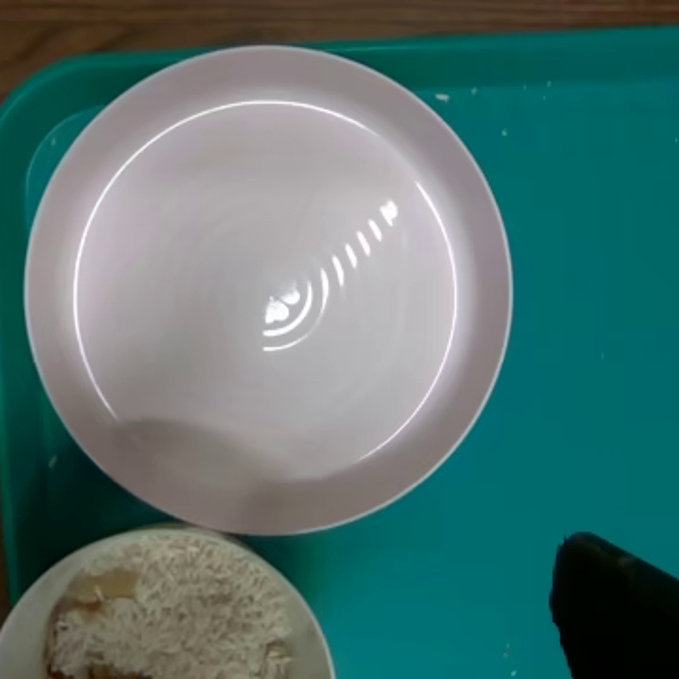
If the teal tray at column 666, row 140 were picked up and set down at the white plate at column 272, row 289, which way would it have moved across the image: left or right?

Left.

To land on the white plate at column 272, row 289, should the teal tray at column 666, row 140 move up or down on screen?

Down.

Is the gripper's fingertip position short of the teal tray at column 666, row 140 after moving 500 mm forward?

No.

